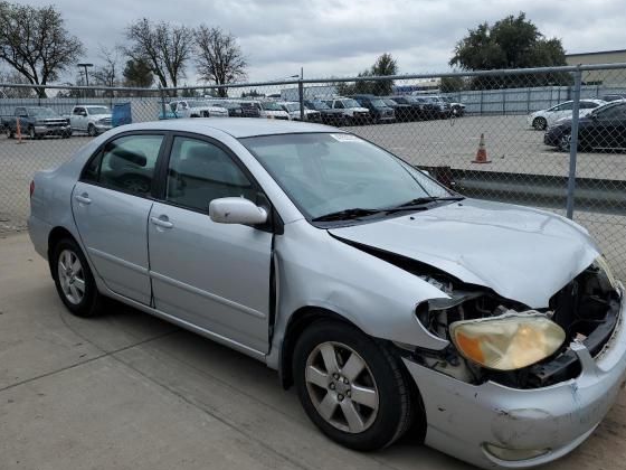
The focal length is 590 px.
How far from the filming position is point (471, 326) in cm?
239

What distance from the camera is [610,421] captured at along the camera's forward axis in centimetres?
314

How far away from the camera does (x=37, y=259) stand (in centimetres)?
656

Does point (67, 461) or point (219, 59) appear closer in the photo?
point (67, 461)

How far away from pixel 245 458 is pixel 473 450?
1092 millimetres

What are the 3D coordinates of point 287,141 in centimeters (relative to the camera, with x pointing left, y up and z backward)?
(16, 59, -371)

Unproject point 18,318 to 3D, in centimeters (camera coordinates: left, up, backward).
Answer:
(238, -67, -476)

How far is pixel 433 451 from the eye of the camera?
9.39ft

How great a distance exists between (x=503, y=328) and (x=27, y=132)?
96.4 feet

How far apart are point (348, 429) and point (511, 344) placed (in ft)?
3.07

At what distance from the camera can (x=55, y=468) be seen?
2.78 metres

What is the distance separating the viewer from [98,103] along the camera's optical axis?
2854 centimetres

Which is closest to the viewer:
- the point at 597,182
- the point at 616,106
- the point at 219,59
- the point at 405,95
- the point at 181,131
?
the point at 181,131

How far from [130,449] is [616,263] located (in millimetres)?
5089

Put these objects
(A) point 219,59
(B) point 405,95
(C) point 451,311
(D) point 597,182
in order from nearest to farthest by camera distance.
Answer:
1. (C) point 451,311
2. (D) point 597,182
3. (B) point 405,95
4. (A) point 219,59

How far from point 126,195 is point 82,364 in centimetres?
117

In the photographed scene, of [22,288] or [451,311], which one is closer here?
[451,311]

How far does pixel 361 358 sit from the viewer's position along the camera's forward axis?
2673 millimetres

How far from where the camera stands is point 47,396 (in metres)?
3.47

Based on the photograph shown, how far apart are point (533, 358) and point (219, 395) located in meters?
1.86

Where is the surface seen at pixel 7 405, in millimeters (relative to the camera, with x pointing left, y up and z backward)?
(1763, -983, -3386)

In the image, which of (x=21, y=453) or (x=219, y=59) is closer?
(x=21, y=453)

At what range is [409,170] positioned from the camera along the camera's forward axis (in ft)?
13.4
